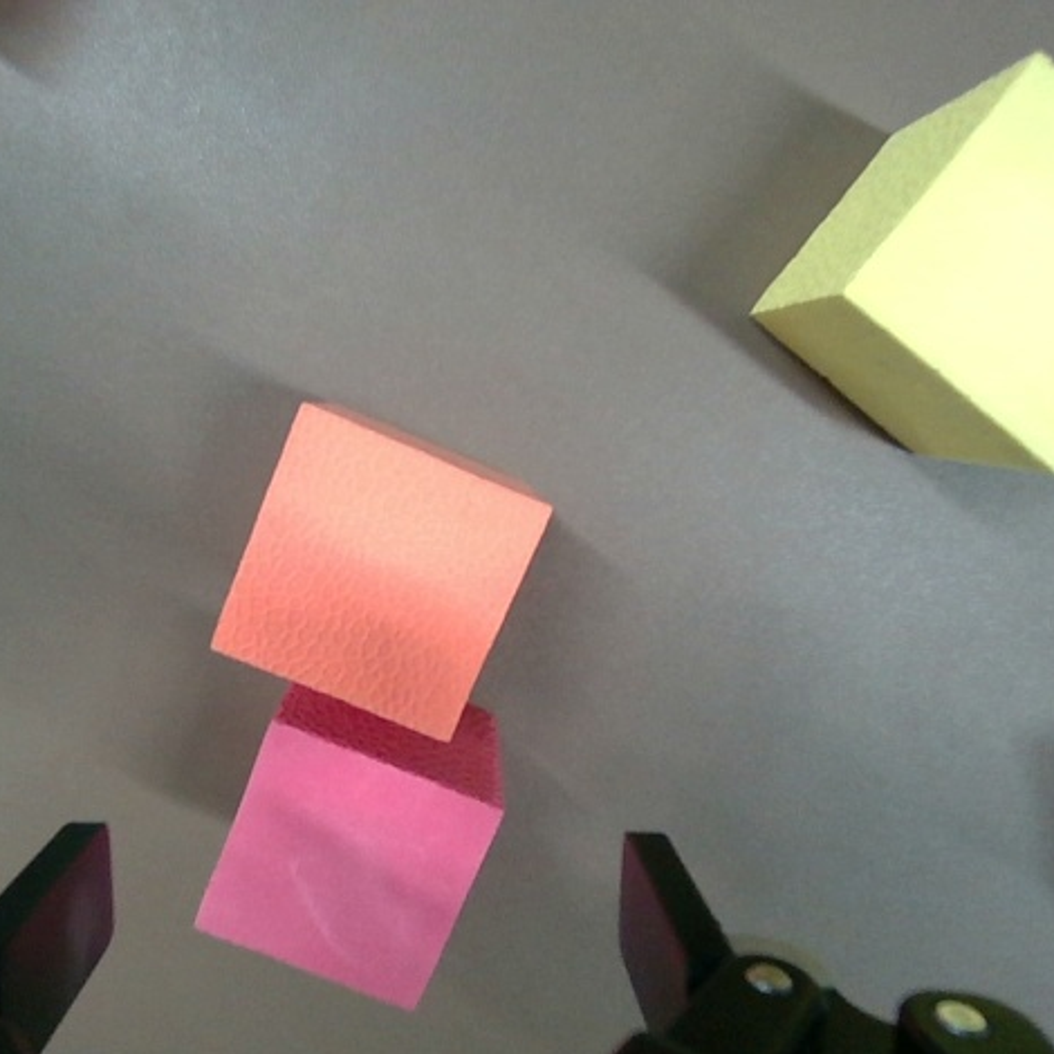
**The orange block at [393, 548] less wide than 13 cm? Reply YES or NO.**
YES

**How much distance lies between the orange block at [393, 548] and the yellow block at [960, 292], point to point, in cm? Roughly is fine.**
I get 13 cm.

